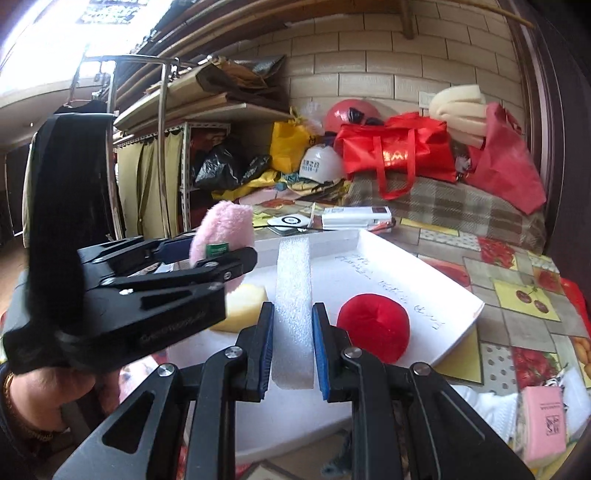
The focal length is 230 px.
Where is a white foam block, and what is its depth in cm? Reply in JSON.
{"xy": [292, 365], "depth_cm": 10.0}
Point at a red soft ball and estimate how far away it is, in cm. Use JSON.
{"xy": [376, 324], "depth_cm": 16.6}
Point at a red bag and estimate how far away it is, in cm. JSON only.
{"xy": [411, 144], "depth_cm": 55.9}
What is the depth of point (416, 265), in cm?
28.2
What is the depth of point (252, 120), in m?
1.02
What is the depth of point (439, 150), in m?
0.54
